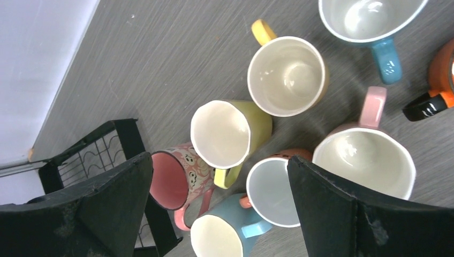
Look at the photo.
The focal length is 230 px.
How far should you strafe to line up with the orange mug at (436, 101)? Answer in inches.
7.5 in right
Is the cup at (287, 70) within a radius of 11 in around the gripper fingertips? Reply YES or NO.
YES
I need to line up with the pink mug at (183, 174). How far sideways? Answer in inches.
2.1 in left
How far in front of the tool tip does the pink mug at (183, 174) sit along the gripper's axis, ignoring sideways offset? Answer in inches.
3.1 in
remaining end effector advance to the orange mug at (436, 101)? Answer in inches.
2.6 in
